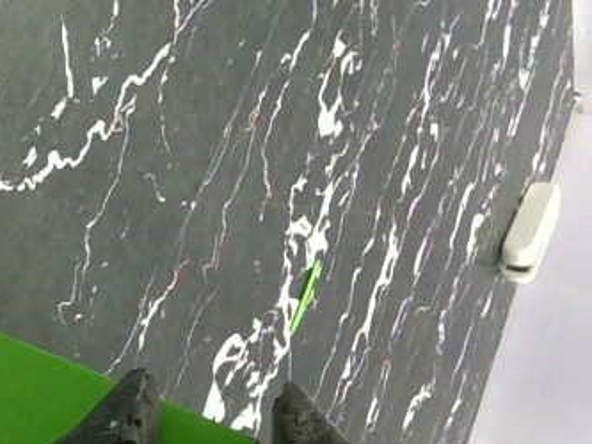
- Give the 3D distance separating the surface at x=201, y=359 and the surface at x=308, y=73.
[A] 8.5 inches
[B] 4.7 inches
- [B] 4.7 inches
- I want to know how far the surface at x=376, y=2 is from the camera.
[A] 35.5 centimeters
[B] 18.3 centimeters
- [A] 35.5 centimeters
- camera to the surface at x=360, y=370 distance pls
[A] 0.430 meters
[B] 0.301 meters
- [A] 0.430 meters
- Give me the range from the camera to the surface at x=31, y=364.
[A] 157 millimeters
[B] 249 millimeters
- [A] 157 millimeters
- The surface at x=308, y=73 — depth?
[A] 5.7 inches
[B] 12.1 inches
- [B] 12.1 inches
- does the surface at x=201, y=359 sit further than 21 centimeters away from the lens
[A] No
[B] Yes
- [B] Yes
